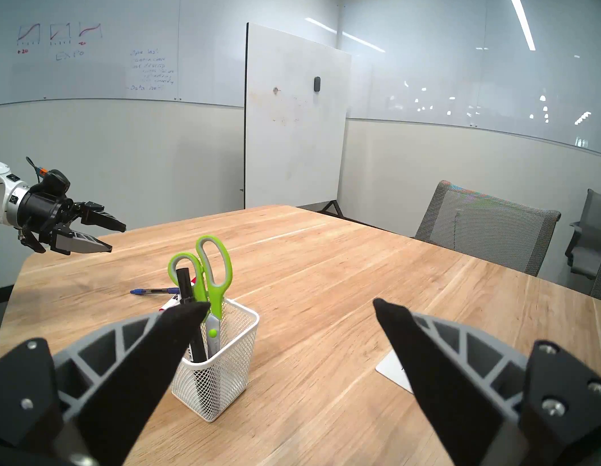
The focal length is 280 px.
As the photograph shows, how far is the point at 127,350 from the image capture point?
68 millimetres

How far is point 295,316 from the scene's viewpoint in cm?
48.2

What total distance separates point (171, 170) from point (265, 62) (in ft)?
3.572

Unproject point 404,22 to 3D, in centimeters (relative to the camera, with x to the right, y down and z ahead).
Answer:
(97.3, -193.9, 229.4)

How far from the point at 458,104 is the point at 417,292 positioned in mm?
2254

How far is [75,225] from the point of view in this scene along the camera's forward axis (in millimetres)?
1633

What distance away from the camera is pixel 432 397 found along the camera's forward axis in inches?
2.99

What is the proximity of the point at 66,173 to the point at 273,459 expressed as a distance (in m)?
2.025

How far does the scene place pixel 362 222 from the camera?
3.070 metres

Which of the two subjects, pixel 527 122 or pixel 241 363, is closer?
pixel 241 363

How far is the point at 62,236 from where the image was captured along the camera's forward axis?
14.26 inches

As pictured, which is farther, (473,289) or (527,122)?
(527,122)

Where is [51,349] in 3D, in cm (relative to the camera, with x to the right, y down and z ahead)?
(-36.8, 17.3, 33.3)

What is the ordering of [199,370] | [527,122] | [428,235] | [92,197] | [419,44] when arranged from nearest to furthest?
[199,370], [428,235], [92,197], [527,122], [419,44]

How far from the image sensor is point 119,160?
173.1 centimetres

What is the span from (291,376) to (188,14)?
92.50 inches

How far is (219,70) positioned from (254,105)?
41.0 centimetres

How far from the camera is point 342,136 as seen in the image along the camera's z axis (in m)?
2.806

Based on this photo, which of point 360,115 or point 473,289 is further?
point 360,115

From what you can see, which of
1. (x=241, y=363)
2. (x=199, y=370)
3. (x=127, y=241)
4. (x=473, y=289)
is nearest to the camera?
(x=199, y=370)

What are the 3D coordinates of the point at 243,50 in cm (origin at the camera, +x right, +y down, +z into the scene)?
(-46.0, -149.7, 211.7)

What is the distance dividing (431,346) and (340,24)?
3.533 m

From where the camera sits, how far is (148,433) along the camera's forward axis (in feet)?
0.844
